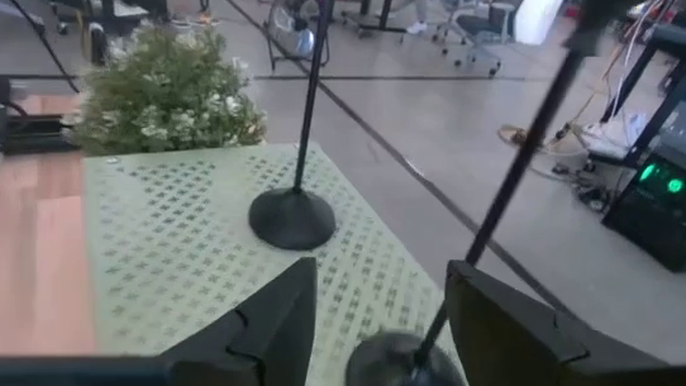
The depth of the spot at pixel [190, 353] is 6 cm.
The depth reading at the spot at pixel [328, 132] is 261 cm.
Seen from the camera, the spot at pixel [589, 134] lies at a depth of 300 cm.
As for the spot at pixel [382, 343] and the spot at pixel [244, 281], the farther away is the spot at pixel [244, 281].
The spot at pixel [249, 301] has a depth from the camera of 8 cm.
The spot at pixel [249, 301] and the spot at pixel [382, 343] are 17 cm apart.
